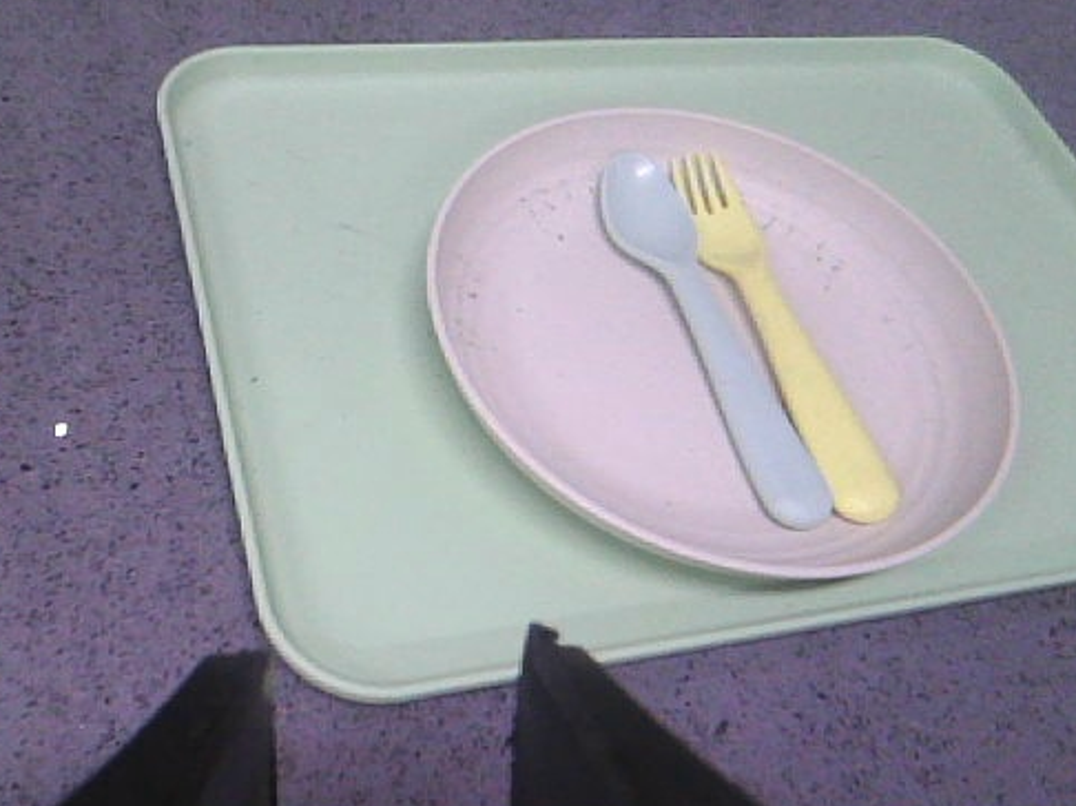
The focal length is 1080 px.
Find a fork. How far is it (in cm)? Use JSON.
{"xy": [831, 428], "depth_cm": 35.2}
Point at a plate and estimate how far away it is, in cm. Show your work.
Location: (565, 348)
Edge pixels: (443, 206), (999, 484)
Span in the image = sqrt((999 - 443)**2 + (484 - 206)**2) = 622 px
True span ~ 19.4 cm
Depth = focal length * true span / span in the image = 1080 * 19.4 / 622 = 33.7 cm
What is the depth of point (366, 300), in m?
0.372
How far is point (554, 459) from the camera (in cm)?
34.1
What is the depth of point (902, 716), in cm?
31.8
